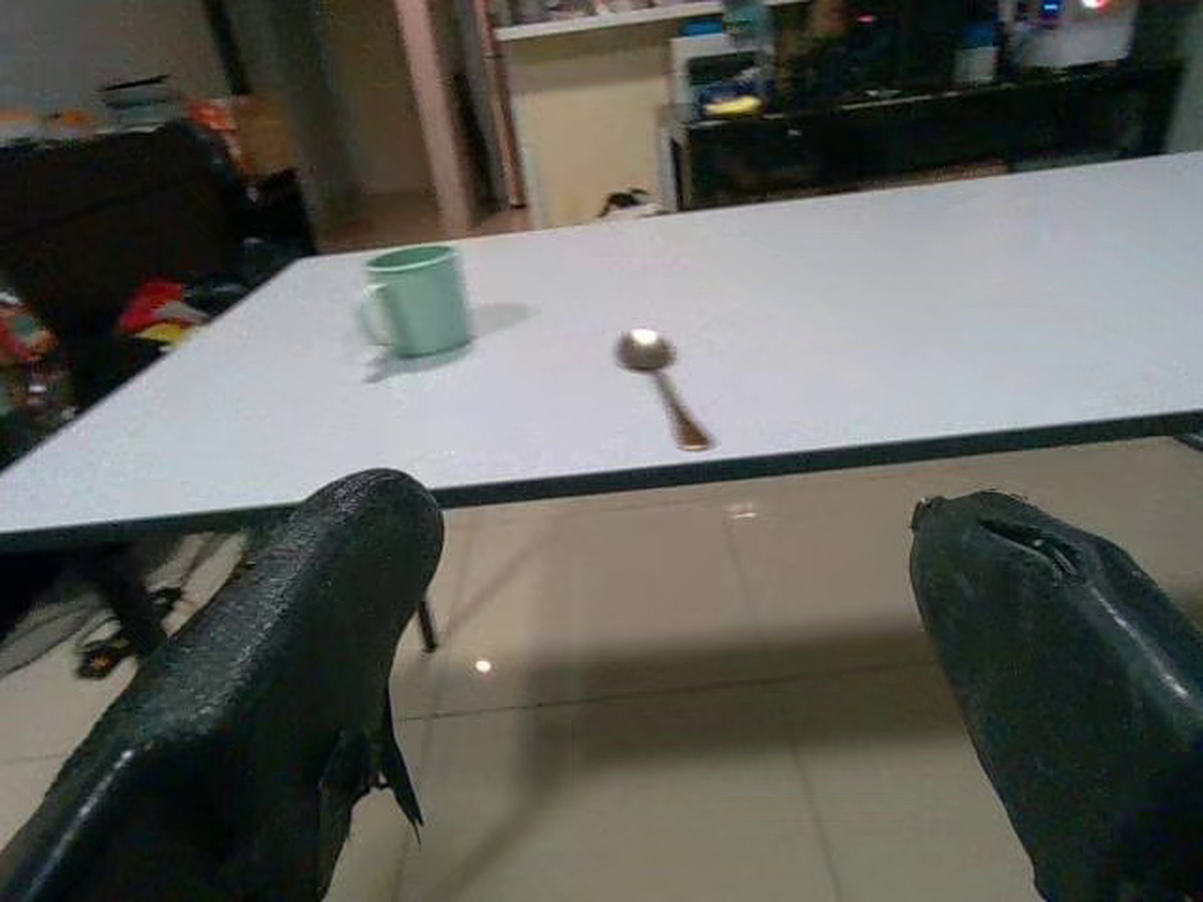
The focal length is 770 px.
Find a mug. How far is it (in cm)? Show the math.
Location: (418, 301)
Endpoints: (362, 310), (464, 295)
Size in the image = √((464 − 362)² + (310 − 295)²) = 103 px
Real size ≈ 8.1 cm
Depth = focal length × real size / size in the image = 770 × 8.1 / 103 = 60.6 cm
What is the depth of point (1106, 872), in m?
0.07
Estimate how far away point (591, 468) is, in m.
0.44
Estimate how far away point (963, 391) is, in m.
0.47
